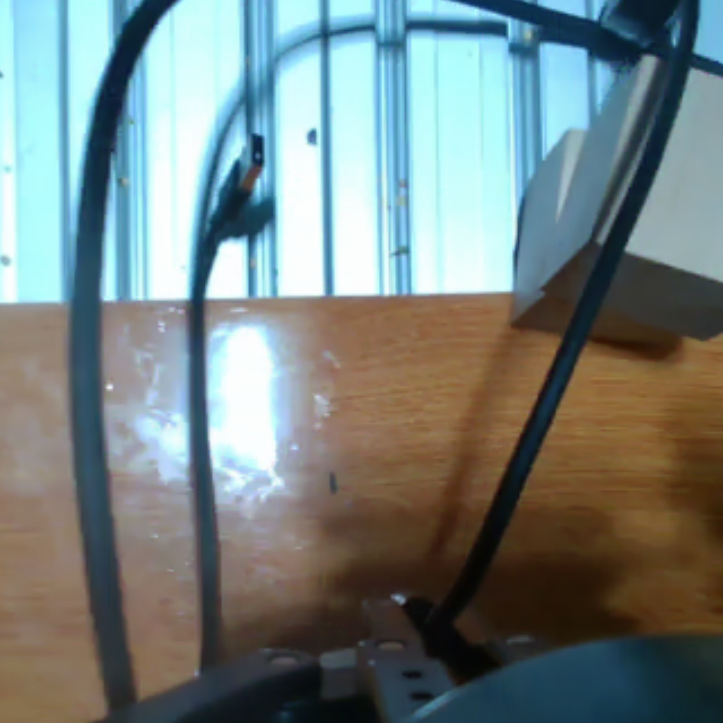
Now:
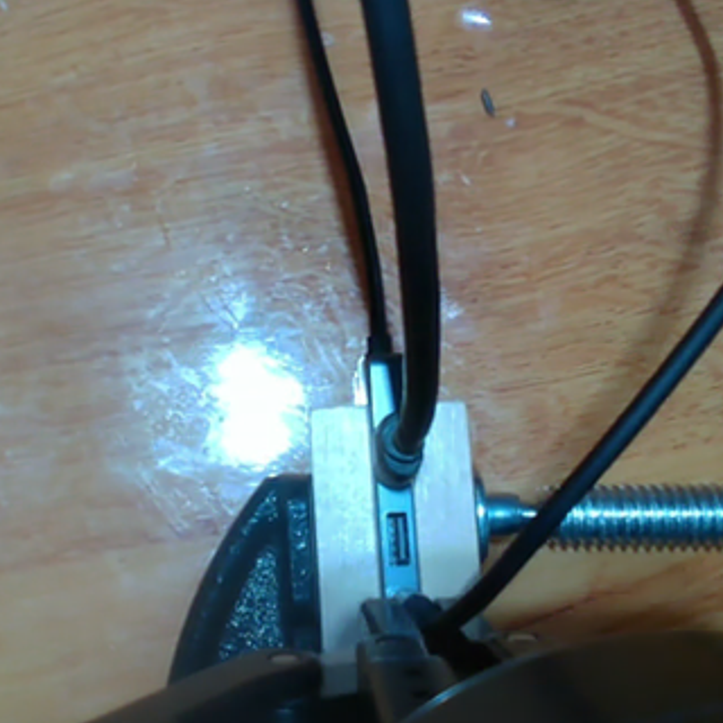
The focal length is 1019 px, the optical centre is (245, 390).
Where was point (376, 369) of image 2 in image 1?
hidden
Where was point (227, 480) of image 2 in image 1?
out of view
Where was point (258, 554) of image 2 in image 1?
out of view
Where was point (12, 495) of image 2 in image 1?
out of view
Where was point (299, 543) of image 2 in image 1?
out of view
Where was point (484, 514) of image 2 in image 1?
out of view
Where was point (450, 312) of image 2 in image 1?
hidden
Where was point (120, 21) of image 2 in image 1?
[47, 354]
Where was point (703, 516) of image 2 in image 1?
out of view
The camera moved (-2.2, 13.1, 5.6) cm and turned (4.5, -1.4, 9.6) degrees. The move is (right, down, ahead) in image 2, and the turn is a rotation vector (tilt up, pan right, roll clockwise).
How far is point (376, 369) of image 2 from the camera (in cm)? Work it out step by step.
Match in image 1: hidden, so can't triangulate
Depth by eye ≈ 24.6 cm
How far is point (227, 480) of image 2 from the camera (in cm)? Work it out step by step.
Match in image 1: out of view, so can't triangulate
Depth by eye ≈ 27.3 cm
